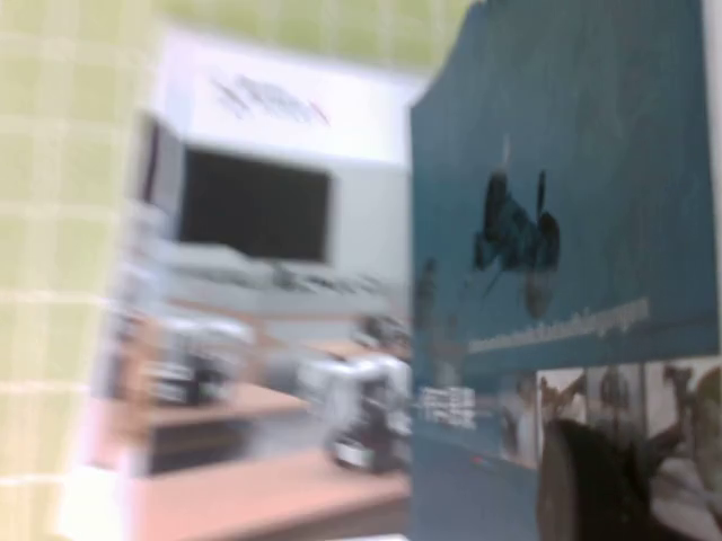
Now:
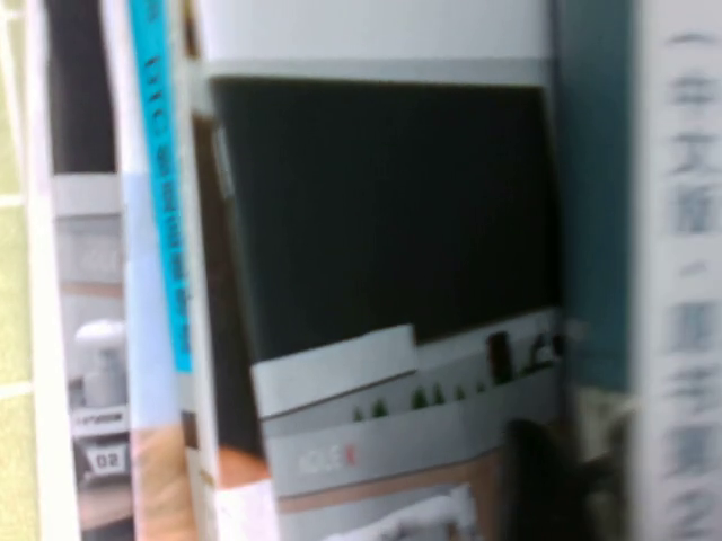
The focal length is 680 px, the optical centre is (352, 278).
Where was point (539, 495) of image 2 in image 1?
on the gripper
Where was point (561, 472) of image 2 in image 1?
on the gripper
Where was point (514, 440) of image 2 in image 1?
on the gripper
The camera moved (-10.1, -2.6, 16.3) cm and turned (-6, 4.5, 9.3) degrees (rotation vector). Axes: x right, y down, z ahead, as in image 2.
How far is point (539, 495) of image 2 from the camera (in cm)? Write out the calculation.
Same point in image 1: it moves with the camera, so can't triangulate
Depth by eye ≈ 8.7 cm
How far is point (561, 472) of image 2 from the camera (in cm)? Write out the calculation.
Same point in image 1: it moves with the camera, so can't triangulate
Depth by eye ≈ 9.3 cm
